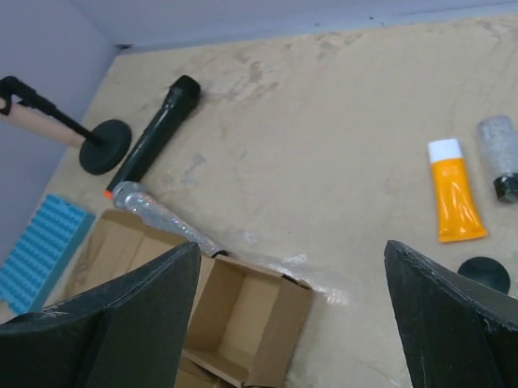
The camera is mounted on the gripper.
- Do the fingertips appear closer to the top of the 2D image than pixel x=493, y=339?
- yes
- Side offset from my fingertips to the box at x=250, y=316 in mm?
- 51 mm left
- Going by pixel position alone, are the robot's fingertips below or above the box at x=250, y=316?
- above
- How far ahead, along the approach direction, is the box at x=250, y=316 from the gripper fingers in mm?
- 99 mm
